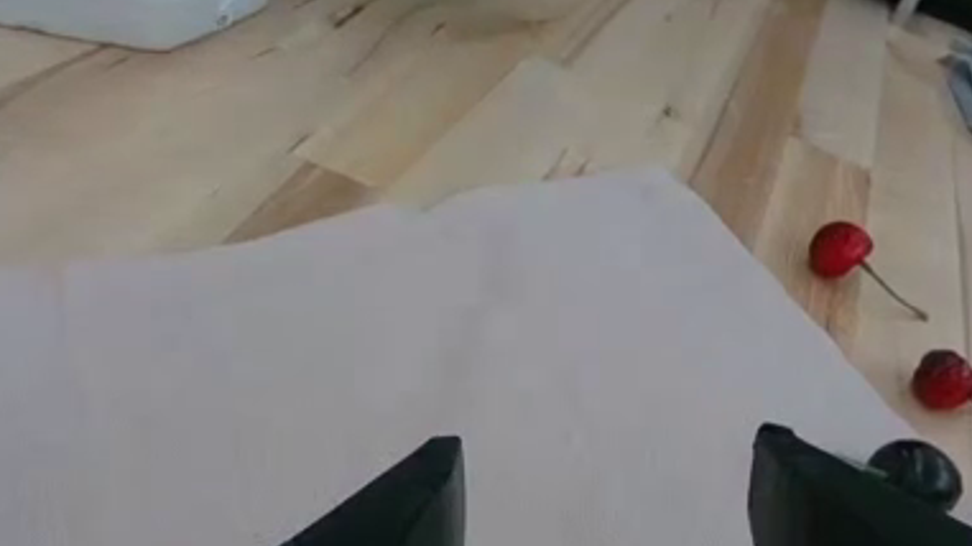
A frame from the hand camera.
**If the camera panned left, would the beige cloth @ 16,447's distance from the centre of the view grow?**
no

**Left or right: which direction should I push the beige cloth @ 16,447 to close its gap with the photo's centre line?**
right

